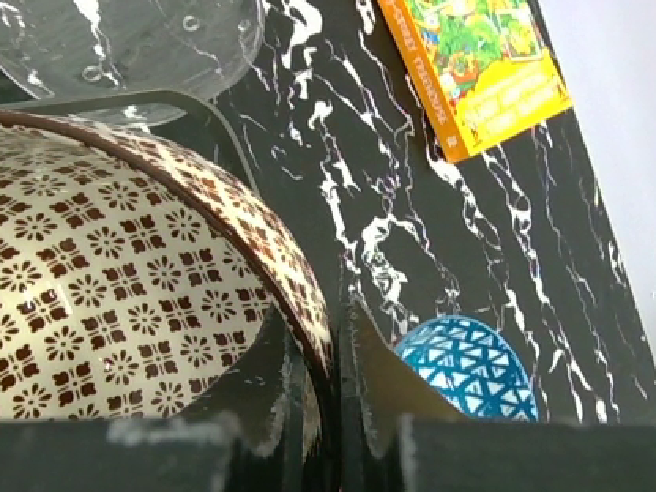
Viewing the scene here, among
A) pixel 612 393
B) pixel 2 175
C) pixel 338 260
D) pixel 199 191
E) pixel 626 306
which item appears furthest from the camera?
pixel 626 306

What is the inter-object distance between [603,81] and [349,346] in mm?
519

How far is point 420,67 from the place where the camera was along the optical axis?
1.303 ft

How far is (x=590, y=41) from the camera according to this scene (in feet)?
1.763

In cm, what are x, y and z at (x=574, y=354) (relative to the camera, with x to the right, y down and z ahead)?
(18.3, 8.0, 45.8)

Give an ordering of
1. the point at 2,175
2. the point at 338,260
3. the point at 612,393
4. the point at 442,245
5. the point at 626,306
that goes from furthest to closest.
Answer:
the point at 626,306 → the point at 612,393 → the point at 442,245 → the point at 338,260 → the point at 2,175

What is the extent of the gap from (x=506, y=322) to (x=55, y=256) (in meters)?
0.327

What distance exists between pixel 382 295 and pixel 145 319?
0.681 ft

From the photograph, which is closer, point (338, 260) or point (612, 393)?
point (338, 260)

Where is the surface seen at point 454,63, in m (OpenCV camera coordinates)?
(0.083, -0.120, 0.402)

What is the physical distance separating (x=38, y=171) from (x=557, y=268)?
16.05 inches

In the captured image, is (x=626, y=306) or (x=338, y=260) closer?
(x=338, y=260)

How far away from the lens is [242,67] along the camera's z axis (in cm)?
31.4

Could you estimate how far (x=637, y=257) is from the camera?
55.9 centimetres

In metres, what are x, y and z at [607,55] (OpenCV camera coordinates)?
(0.244, -0.166, 0.530)

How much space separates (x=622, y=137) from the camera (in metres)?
0.540

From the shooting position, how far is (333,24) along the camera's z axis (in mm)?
378

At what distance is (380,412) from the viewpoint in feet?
0.262

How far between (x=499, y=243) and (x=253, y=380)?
0.364m

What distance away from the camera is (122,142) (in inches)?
4.15

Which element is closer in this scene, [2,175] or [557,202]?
[2,175]

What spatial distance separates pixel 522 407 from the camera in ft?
1.098

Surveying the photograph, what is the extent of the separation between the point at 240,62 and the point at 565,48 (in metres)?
0.361
